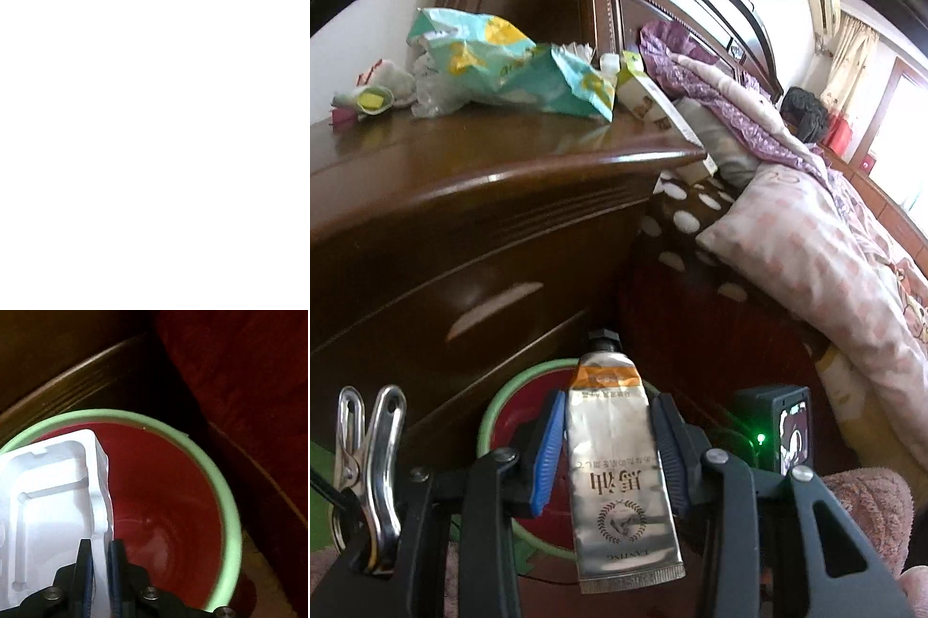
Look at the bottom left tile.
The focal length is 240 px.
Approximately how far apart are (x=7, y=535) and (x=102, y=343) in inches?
7.80

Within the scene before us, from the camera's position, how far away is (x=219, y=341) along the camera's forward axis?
0.580 feet

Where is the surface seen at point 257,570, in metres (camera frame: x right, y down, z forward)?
(0.166, 0.155, 0.325)

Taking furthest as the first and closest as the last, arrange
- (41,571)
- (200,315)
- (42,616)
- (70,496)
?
(200,315), (70,496), (41,571), (42,616)

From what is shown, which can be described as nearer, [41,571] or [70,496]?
[41,571]

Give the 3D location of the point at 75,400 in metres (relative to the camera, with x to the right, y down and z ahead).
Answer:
(-0.082, -0.070, 0.247)

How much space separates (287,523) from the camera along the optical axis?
261 mm

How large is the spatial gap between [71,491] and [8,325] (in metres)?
0.14

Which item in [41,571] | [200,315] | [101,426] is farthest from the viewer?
[101,426]

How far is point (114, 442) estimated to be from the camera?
24.7 centimetres

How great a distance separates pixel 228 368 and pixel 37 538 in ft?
0.64

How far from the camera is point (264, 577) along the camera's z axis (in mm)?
319

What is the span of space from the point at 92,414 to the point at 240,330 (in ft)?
0.51

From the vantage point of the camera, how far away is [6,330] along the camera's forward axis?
0.486 feet

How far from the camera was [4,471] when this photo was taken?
12.8 centimetres

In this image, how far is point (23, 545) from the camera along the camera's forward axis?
0.391ft

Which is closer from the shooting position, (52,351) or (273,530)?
(52,351)

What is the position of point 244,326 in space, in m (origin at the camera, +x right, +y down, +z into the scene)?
(0.070, -0.099, 0.147)

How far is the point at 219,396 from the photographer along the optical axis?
233 mm

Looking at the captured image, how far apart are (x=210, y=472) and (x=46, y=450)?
13.4 cm

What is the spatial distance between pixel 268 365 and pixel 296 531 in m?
0.20

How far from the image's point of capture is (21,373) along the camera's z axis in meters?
0.19
